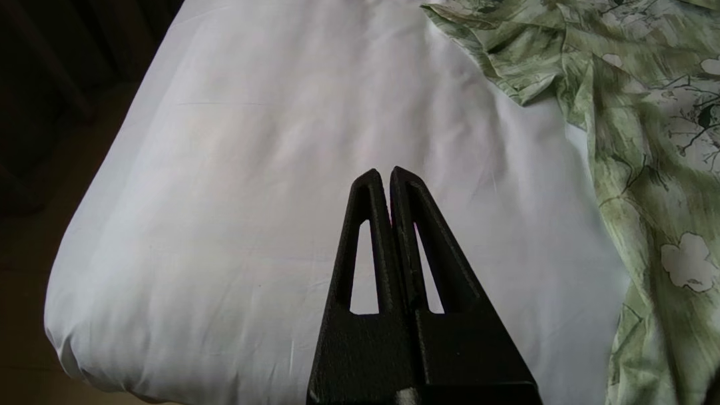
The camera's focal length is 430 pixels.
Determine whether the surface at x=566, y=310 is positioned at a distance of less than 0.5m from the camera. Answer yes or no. Yes.
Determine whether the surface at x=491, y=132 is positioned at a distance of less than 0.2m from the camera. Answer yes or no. No.
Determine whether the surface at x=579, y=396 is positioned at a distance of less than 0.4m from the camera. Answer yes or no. Yes.
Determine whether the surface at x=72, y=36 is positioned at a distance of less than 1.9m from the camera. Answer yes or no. Yes.
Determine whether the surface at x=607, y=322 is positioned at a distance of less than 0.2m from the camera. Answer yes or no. No.
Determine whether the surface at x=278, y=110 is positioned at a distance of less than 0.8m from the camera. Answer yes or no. Yes.
